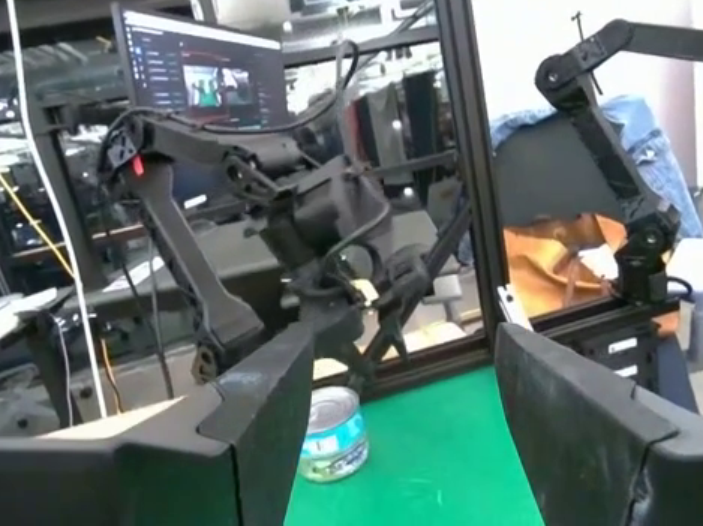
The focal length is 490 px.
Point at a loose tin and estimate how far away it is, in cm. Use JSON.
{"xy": [329, 435], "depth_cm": 49.0}
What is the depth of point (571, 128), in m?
1.250
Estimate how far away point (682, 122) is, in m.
2.657
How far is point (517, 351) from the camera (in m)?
0.093
